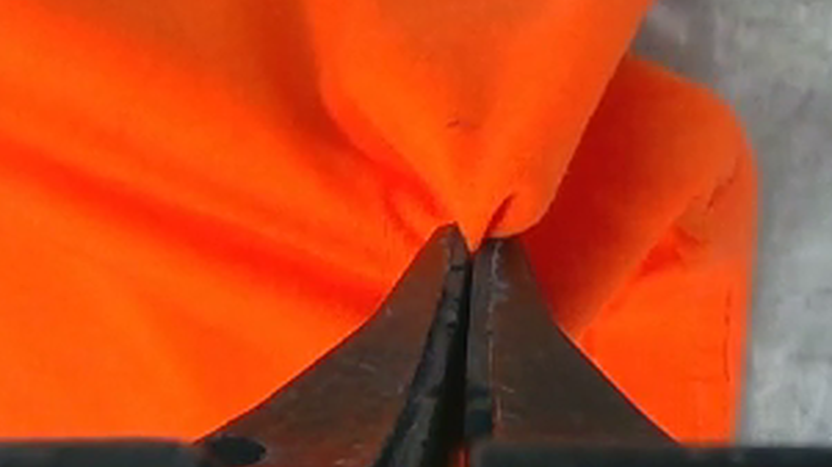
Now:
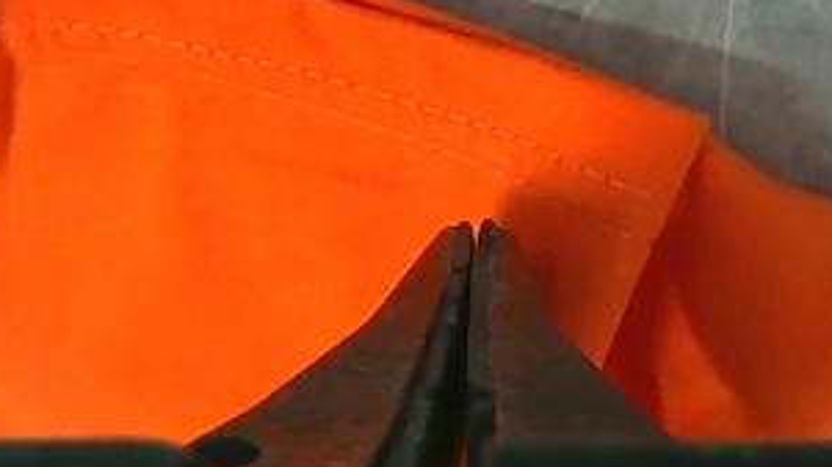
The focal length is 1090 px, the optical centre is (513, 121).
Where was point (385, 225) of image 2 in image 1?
hidden
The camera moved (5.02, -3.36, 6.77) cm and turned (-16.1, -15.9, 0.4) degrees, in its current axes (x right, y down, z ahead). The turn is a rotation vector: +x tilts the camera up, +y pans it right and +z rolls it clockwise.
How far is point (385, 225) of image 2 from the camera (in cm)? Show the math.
In image 1: hidden, so can't triangulate
Depth by eye ~ 17.6 cm
